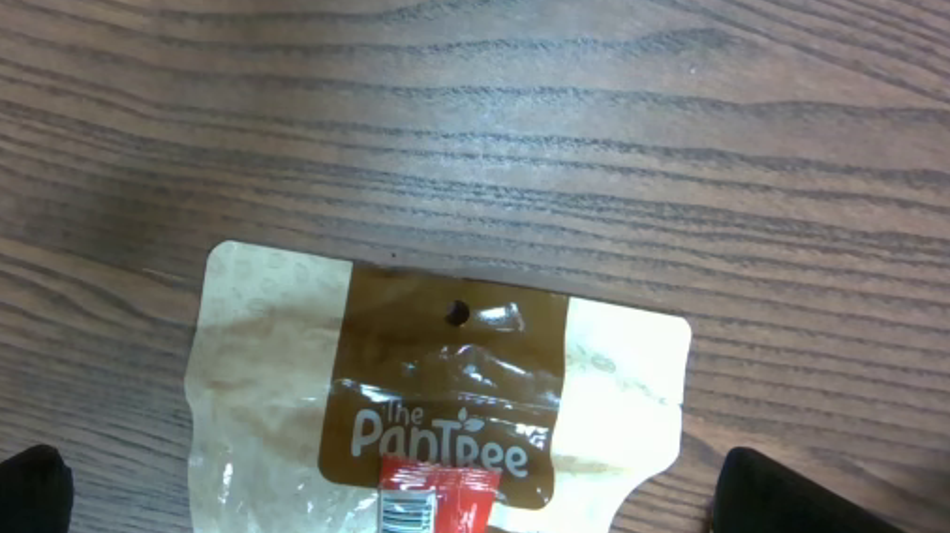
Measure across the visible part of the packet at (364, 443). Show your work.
Real span ≈ 13.8 cm
Endpoints: (194, 417), (633, 486)
Span in the image = sqrt((633 - 194)^2 + (486 - 417)^2) = 444 px
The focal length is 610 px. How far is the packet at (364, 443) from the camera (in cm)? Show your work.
Distance from the camera = focal length * real span / span in the image = 610 * 13.8 / 444 = 19.0 cm
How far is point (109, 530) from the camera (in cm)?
20.4
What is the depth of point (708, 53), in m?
0.184
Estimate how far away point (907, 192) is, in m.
0.196
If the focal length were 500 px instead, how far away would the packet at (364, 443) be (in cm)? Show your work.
Distance from the camera = focal length * real span / span in the image = 500 * 13.8 / 444 = 15.5 cm
